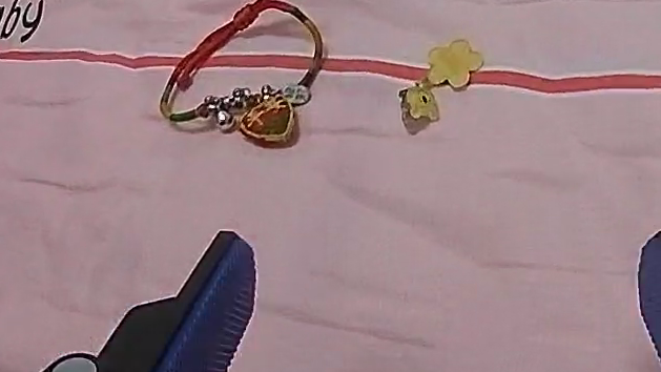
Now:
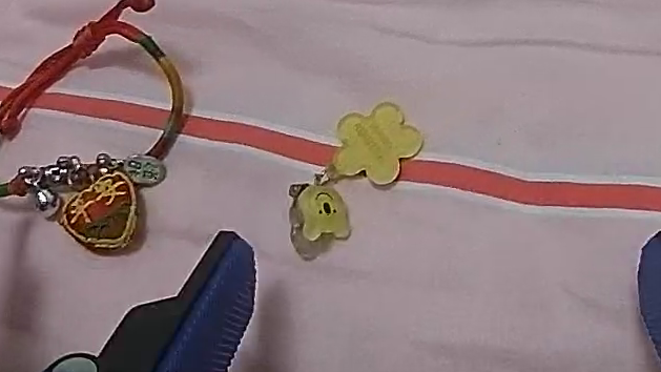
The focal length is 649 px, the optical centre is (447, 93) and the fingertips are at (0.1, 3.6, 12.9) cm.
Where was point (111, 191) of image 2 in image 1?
[277, 105]
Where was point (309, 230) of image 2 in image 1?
[414, 112]
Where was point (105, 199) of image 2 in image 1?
[273, 109]
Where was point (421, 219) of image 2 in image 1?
[484, 105]
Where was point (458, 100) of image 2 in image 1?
[505, 35]
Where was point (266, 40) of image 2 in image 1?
[372, 9]
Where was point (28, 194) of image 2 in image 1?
[210, 116]
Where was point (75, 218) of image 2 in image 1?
[250, 123]
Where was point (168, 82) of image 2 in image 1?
[311, 38]
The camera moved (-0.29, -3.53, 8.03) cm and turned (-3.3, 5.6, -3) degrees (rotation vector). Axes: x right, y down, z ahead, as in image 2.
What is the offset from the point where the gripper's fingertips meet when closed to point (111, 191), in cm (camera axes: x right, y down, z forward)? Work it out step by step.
Match in image 1: (277, 105)
Lens distortion: significant, but it mostly cancels in the depth
With the camera's turn undone = (277, 105) rotated by (3.3, -5.6, 3) degrees = (208, 56)
Parallax in y = 56 − 191 = -135 px
Pixels from centre = 56 − 93 = -37 px
Depth = (focal length × move down − pixels from centre × move ahead) ÷ parallax = (649 × (-3.53) − (-37) × 8.03) ÷ (-135) = (-2290.97 − (-297.11)) ÷ (-135) = -1993.86 ÷ (-135) = 14.8 cm
Right of the camera ≈ -8.6 cm
Down from the camera ≈ 2.5 cm
Offset = (right, down, depth) − fingertips = (-8.6, 2.5, 14.8) − (0.1, 3.6, 12.9) = (-8.7, -1.1, 1.9) cm
Between the fingers? no
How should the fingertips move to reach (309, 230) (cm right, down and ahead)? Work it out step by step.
Match in image 1: (414, 112)
Lens distortion: small
With the camera's turn undone = (414, 112) rotated by (3.3, -5.6, 3) degrees = (350, 71)
Parallax in y = 71 − 230 = -159 px
Pixels from centre = 71 − 93 = -22 px
Depth = (focal length × move down − pixels from centre × move ahead) ÷ parallax = (649 × (-3.53) − (-22) × 8.03) ÷ (-159) = (-2290.97 − (-176.66)) ÷ (-159) = -2114.31 ÷ (-159) = 13.3 cm
Right of the camera = (x − centre x) × depth ÷ focal length = (309 − 447) × 13.3 ÷ 649 = -2.8 cm
Down from the camera = (y − centre y) × depth ÷ focal length = (230 − 93) × 13.3 ÷ 649 = 2.8 cm
Offset = (right, down, depth) − fingertips = (-2.8, 2.8, 13.3) − (0.1, 3.6, 12.9) = (-2.9, -0.8, 0.4) cm
Between the fingers? maybe
